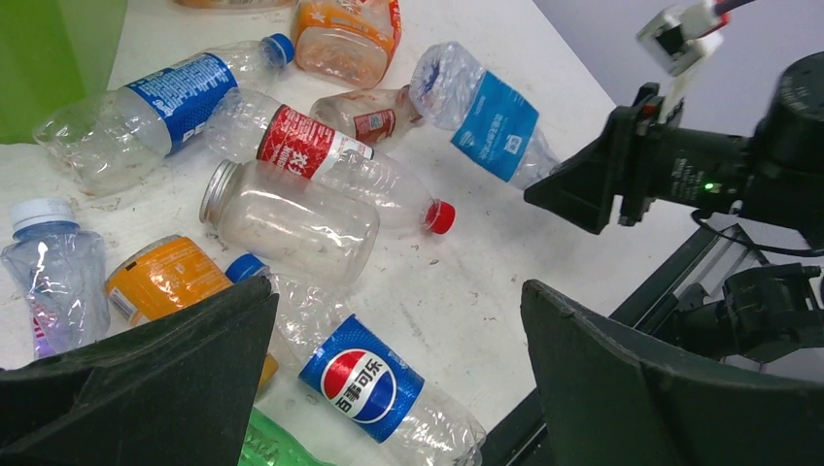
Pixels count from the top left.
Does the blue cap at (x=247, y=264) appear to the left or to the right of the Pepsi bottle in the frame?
Left.
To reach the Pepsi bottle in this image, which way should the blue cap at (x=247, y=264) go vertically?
Down.
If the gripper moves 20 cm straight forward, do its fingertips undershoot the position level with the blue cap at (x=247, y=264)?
Nope.
